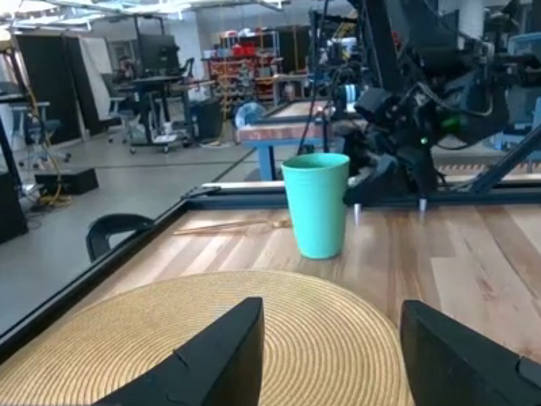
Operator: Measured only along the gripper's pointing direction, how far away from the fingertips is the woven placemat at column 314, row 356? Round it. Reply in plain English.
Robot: Approx. 23 cm.
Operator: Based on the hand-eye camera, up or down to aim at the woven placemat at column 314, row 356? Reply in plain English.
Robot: Down from the camera's view.
